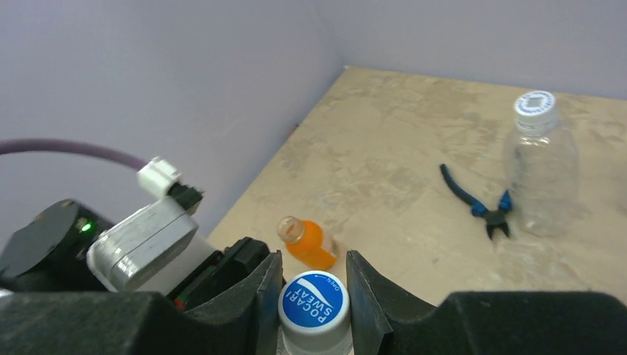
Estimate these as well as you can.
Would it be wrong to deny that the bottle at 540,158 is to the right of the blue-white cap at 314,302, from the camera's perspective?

Yes.

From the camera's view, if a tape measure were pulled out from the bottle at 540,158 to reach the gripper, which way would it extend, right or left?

Left.

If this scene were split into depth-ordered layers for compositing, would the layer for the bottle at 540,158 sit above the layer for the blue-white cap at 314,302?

No.

